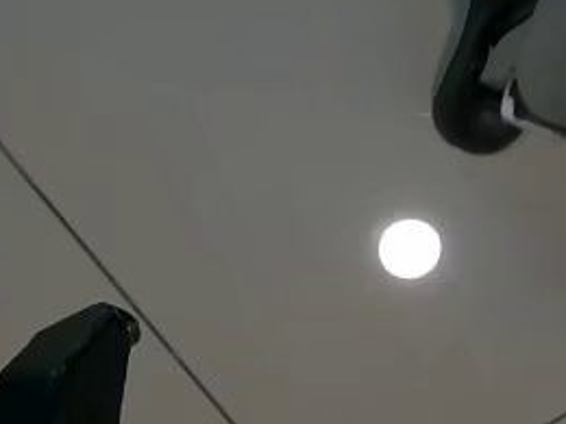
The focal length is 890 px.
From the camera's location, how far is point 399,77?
23.48 inches

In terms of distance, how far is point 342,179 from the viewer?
619 mm

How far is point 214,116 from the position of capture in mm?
606

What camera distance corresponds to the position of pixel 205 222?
24.74 inches

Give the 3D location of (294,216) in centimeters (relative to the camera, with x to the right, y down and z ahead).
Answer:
(0.9, 0.3, 62.7)

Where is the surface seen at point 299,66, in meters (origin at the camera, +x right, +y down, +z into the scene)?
(0.011, -0.098, 0.594)

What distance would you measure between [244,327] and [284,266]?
0.056 m

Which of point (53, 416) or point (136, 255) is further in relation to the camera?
point (136, 255)

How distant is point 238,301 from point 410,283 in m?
0.126

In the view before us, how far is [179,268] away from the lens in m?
0.638

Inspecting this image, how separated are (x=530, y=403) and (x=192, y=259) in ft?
0.928

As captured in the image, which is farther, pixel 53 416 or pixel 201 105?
pixel 201 105

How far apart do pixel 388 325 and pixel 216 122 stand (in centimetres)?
19.6

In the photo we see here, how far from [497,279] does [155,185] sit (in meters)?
0.255

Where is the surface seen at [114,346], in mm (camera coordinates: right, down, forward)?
(-19, 16, 103)

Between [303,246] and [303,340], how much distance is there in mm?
74

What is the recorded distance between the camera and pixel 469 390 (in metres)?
0.674

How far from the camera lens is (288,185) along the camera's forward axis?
620mm

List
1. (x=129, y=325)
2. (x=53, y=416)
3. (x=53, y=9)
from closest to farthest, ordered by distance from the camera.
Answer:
(x=53, y=416), (x=129, y=325), (x=53, y=9)

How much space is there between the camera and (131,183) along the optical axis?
621 millimetres

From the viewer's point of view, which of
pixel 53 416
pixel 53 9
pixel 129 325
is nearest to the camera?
pixel 53 416

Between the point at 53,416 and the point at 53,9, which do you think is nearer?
the point at 53,416

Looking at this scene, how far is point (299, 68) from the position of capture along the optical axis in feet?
1.949
